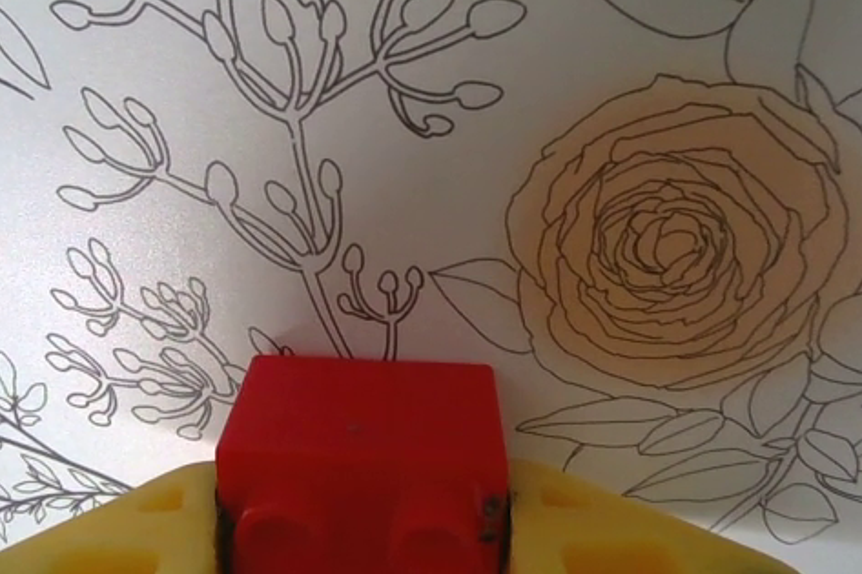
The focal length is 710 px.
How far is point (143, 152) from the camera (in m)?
0.088
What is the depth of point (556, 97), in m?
0.077
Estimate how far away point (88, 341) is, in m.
0.101
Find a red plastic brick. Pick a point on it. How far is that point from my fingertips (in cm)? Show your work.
Where the fingertips would meet: at (360, 501), depth: about 9.3 cm
Red plastic brick: at (365, 469), depth: about 7.7 cm
Ahead = object depth - fingertip depth = 7.7 - 9.3 = -1.6 cm
Right of the fingertips: about 0.0 cm
Down from the fingertips: about -1.0 cm
Distance = sqrt(ahead^2 + right^2 + down^2) = sqrt((-1.6)^2 + 0.0^2 + (-1.0)^2) = 1.9 cm
